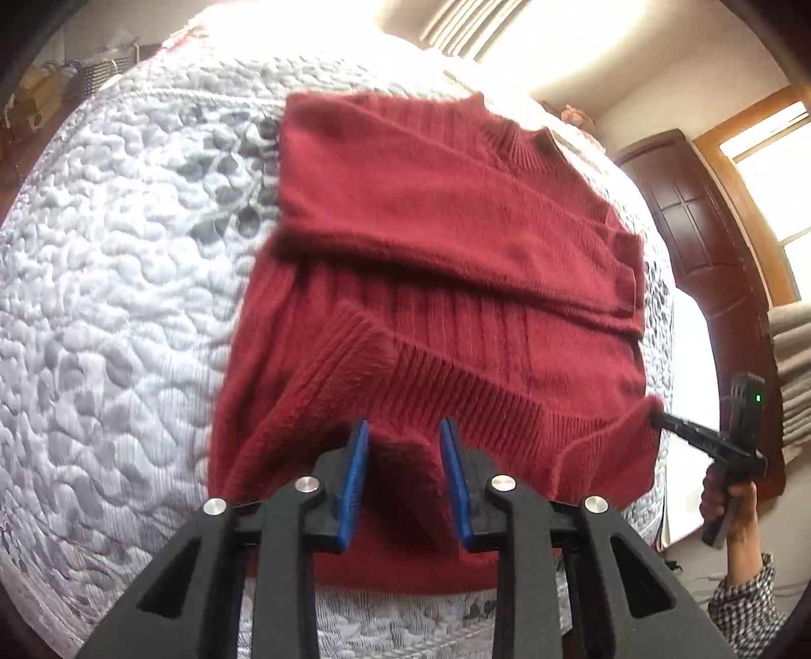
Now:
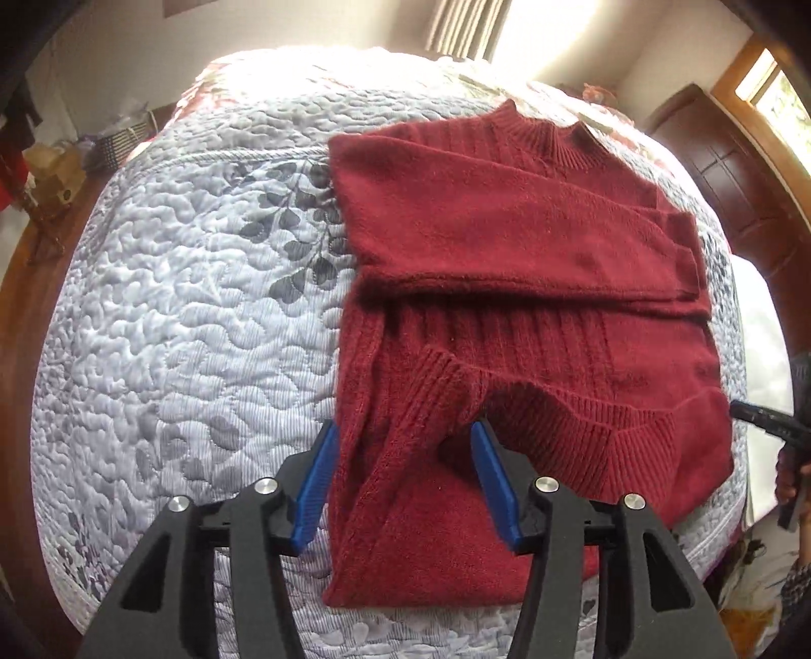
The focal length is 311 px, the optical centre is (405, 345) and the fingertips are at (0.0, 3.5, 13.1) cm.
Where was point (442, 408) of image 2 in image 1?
[344, 373]
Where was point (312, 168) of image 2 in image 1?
[264, 119]
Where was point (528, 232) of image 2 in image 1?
[464, 216]
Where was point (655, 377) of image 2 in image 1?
[575, 383]
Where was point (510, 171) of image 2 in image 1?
[459, 156]
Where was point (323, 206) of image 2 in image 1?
[264, 157]
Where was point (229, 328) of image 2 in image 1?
[143, 261]
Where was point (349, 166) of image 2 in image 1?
[299, 122]
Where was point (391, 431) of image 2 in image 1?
[286, 388]
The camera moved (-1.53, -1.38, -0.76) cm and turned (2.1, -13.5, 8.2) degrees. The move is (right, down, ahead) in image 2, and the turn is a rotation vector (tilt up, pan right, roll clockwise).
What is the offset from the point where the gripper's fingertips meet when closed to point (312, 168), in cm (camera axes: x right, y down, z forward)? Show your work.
Same point in image 1: (264, 119)
Lens distortion: too large to triangulate
Depth ~ 24.3 cm
Right of the camera ~ -8.5 cm
Down from the camera ~ -16.2 cm
From the fingertips = (right, down, depth) - fingertips = (-8.5, -16.2, 24.3) - (0.0, 3.5, 13.1) = (-8.5, -19.7, 11.2) cm
Between the fingers? no
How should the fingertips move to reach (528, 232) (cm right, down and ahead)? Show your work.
Same point in image 1: (464, 216)
Lens distortion: too large to triangulate
Depth ~ 24.8 cm
Right of the camera ~ 10.9 cm
Down from the camera ~ -10.0 cm
From the fingertips = (right, down, depth) - fingertips = (10.9, -10.0, 24.8) - (0.0, 3.5, 13.1) = (10.9, -13.5, 11.7) cm
Between the fingers? no
